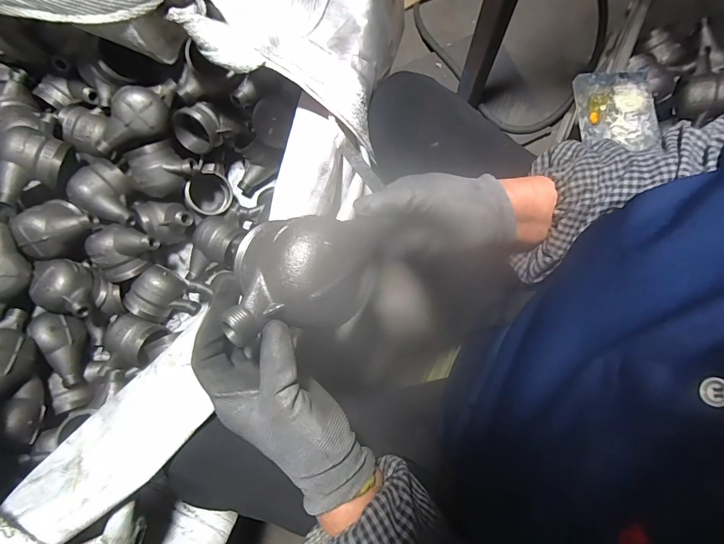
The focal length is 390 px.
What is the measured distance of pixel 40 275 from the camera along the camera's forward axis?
0.596 metres

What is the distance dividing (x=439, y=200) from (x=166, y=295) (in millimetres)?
538

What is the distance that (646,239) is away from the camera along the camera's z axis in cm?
22.8

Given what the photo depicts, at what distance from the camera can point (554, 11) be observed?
92.5 centimetres

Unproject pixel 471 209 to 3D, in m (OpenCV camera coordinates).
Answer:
(0.087, -0.049, 0.314)

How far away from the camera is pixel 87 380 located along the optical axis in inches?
25.62

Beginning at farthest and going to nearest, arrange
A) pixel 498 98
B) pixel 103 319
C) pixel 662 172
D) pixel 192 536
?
1. pixel 498 98
2. pixel 103 319
3. pixel 192 536
4. pixel 662 172

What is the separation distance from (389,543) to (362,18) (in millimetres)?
468

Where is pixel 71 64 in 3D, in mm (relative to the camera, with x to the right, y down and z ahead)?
(-468, -334, 634)

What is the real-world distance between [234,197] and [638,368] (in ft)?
2.332

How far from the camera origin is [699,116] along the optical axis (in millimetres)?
692

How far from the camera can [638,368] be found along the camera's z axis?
0.601 feet

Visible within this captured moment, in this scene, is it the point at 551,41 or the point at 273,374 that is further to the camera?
the point at 551,41

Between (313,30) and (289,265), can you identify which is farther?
(313,30)

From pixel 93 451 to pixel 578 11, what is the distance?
1.229 meters

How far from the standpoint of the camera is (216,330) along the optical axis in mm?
263

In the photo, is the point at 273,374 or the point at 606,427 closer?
the point at 606,427

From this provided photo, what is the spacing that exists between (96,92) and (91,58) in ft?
0.191

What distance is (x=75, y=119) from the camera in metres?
0.649

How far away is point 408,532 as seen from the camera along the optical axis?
0.238 m

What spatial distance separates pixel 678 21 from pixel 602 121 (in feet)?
1.060

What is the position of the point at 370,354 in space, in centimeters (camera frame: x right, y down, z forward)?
(1.7, 17.0, 80.9)

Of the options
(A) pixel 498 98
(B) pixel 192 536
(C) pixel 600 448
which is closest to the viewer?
(C) pixel 600 448
